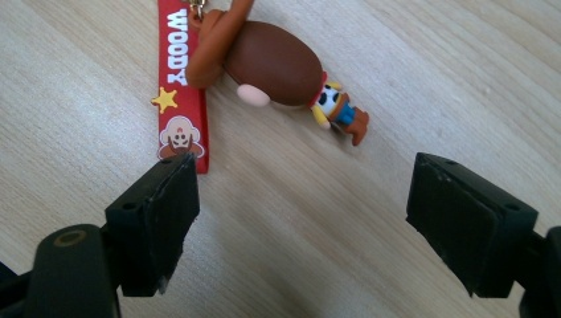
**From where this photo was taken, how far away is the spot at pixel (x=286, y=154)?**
approximately 12cm

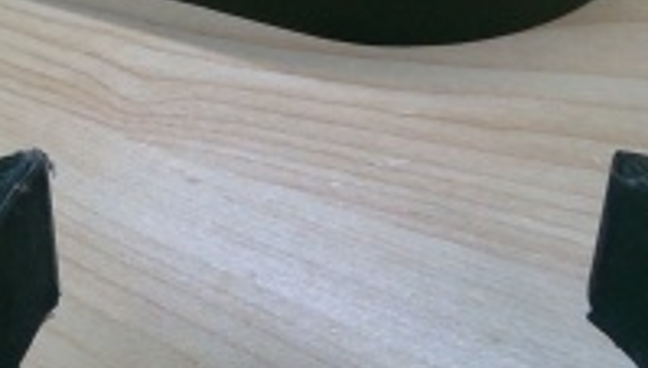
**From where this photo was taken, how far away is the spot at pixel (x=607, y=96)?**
approximately 17cm

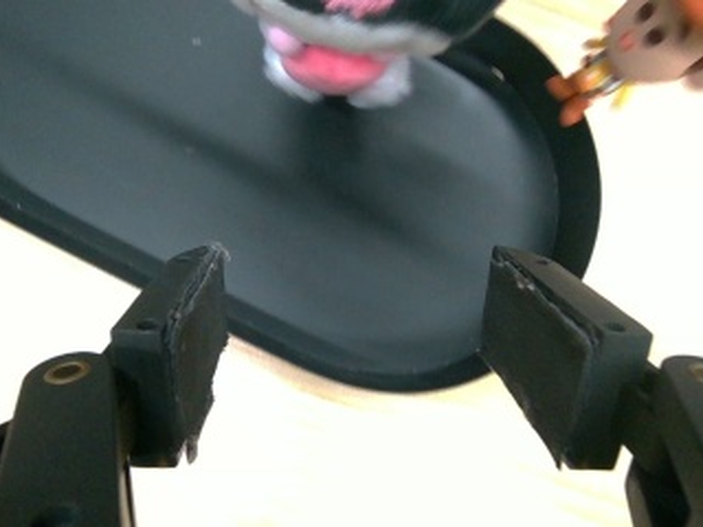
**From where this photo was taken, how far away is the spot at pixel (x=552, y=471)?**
approximately 21cm

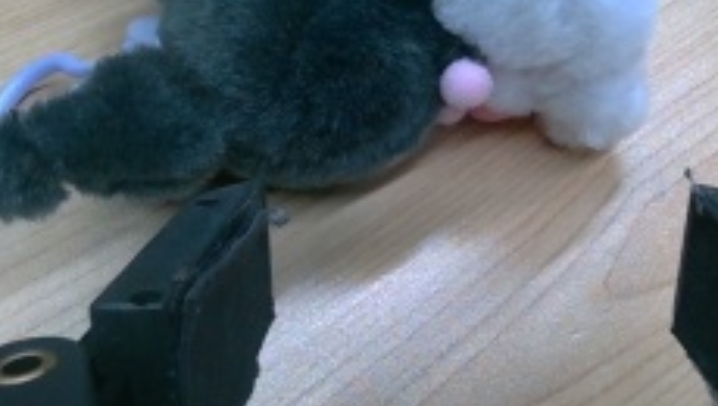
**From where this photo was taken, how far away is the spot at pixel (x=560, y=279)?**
approximately 13cm

